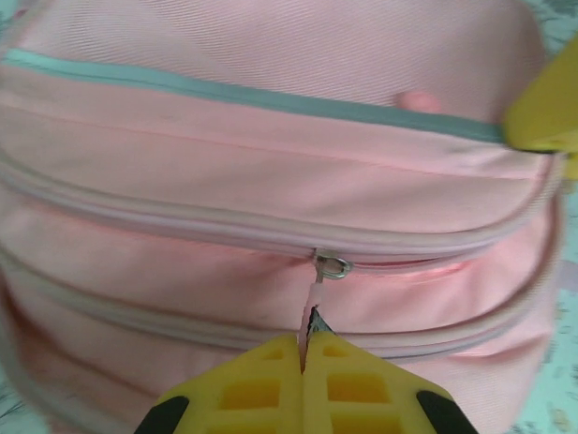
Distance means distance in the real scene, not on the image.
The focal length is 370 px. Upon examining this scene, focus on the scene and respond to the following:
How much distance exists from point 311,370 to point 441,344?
80 mm

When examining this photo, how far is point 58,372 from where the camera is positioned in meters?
0.130

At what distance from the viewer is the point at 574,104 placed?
4.23 inches

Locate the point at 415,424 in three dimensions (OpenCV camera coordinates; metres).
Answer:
(0.019, 0.031, 0.054)

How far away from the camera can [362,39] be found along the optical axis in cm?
18.2

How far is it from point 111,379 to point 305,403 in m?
0.099

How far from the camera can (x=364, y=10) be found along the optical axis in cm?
18.7

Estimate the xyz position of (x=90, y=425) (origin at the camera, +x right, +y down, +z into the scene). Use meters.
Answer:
(-0.068, 0.071, 0.124)

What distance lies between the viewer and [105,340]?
5.12 inches

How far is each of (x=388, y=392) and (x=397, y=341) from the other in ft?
0.226

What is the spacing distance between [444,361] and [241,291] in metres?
0.081

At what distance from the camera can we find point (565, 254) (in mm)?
303

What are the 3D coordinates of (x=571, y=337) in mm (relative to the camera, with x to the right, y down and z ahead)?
(218, 93, 274)

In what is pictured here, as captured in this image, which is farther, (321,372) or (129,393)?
(129,393)

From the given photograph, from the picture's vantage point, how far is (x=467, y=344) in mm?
133

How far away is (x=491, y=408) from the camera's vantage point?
13.7 centimetres

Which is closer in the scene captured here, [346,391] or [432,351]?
[346,391]

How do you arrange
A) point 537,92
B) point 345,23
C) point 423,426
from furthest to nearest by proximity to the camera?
point 345,23 → point 537,92 → point 423,426

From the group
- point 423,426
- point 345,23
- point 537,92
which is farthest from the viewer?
point 345,23

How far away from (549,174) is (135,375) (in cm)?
16.5

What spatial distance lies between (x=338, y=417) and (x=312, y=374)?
13 mm

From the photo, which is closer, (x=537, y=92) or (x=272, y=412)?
(x=272, y=412)

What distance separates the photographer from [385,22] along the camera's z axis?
7.29 inches
